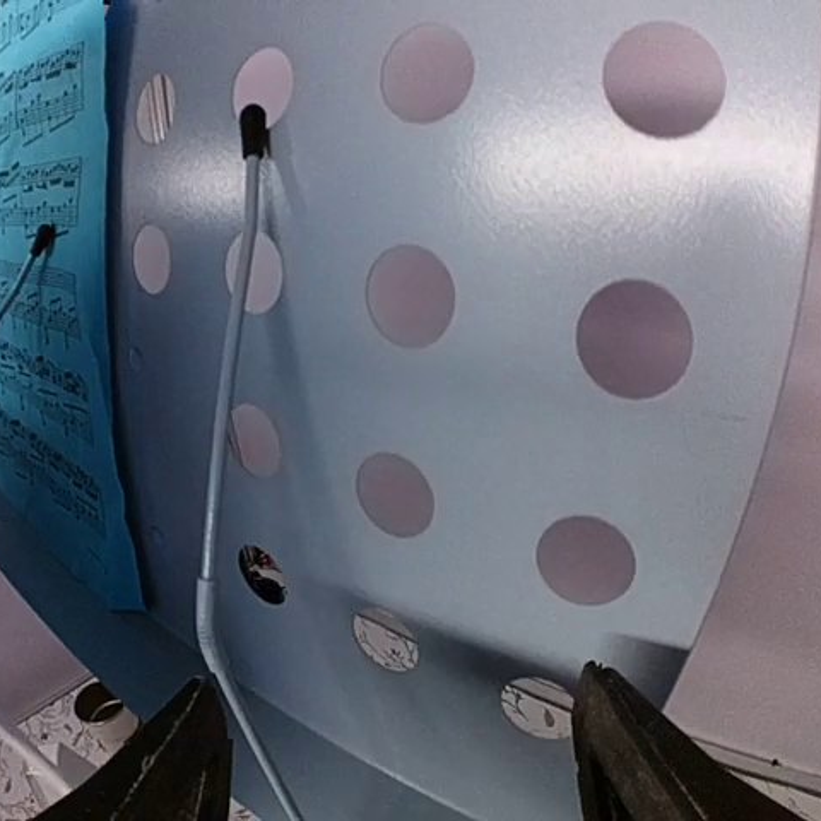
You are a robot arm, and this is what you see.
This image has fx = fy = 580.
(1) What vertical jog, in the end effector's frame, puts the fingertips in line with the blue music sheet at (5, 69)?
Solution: Up: 137 mm
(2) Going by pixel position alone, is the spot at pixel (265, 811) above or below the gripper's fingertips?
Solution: Below
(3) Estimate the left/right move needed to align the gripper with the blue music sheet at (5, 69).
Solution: Left: 157 mm
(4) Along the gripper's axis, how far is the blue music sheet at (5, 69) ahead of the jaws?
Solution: ~151 mm
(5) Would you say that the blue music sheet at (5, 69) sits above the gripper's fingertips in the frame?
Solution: Yes
